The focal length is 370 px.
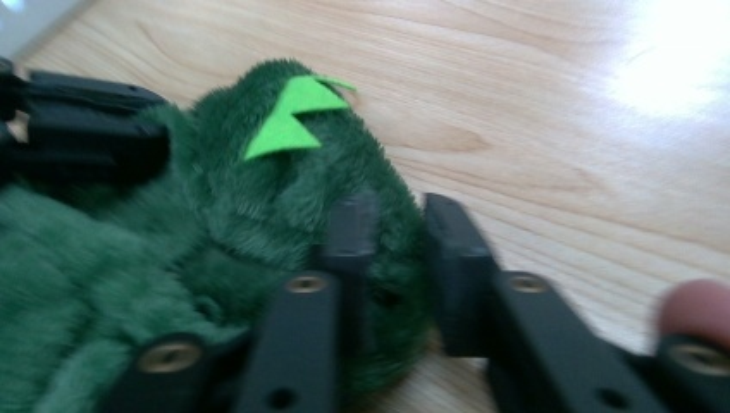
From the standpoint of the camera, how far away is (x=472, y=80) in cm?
14.1

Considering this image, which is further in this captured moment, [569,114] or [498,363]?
[569,114]

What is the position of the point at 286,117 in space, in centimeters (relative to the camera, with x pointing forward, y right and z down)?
(9.6, -2.0, -2.3)

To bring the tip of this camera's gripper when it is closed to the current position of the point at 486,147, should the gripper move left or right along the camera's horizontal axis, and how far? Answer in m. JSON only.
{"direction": "right", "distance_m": 0.033}

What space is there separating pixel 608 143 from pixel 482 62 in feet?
0.18

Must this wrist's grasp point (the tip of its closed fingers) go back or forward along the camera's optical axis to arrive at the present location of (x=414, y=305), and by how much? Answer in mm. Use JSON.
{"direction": "back", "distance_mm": 27}

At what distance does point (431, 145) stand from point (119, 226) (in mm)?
98

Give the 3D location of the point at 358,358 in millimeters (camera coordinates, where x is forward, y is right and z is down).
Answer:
(80, -1, 32)

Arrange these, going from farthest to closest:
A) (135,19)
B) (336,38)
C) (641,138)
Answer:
1. (135,19)
2. (336,38)
3. (641,138)

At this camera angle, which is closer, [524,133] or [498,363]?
[498,363]

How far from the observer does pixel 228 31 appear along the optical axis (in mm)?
179

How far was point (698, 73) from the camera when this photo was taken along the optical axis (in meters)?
0.13

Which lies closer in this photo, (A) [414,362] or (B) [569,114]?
(A) [414,362]

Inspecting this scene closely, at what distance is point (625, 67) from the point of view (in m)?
0.13

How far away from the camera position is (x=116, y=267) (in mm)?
88

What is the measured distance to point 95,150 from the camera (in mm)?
98

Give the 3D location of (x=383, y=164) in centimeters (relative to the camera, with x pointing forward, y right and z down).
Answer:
(9.7, 0.5, -1.1)

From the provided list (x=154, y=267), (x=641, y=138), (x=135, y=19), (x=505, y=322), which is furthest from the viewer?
(x=135, y=19)

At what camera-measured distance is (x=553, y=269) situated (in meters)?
0.10

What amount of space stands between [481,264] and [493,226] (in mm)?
45

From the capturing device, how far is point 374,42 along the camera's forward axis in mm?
160

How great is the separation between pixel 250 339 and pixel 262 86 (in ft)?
0.22

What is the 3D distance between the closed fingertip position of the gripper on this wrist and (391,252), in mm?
24

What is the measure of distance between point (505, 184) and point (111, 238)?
11.2 cm

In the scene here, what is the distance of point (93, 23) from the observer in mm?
201

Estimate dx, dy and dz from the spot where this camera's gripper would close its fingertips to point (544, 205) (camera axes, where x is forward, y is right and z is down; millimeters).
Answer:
(1, 46, -9)

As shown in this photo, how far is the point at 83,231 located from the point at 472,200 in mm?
106
